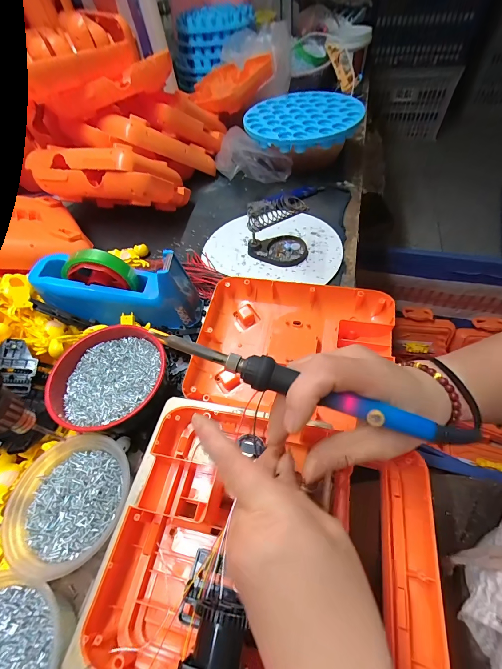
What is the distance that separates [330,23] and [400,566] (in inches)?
49.87

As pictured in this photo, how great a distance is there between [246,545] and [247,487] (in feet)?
0.08

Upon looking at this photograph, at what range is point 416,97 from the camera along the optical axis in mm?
1929

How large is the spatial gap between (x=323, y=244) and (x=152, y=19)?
1.950 ft

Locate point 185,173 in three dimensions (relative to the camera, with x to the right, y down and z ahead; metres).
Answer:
(-0.136, -0.333, 0.621)

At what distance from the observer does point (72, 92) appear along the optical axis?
0.48 meters

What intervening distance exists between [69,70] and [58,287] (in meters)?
0.36

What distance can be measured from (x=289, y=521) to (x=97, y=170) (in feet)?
1.74

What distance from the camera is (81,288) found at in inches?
14.84

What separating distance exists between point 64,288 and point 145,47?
2.093ft

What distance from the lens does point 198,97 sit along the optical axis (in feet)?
2.27

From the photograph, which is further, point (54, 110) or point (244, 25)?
point (244, 25)

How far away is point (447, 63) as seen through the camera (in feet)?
5.75

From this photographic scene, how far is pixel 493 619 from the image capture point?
0.626 ft

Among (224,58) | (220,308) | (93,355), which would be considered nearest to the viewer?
(93,355)

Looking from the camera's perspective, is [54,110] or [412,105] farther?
[412,105]

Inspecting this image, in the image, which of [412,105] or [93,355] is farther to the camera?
[412,105]

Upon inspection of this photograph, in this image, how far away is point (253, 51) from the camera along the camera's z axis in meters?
0.74

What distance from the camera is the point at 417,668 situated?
0.18 m

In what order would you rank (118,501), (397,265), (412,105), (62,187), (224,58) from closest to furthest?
(118,501) → (62,187) → (224,58) → (397,265) → (412,105)

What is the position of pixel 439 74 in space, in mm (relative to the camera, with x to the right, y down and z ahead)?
(1116, -1536, 1776)

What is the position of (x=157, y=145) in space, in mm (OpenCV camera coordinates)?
(-171, -343, 545)

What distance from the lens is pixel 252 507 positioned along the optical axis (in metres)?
0.15
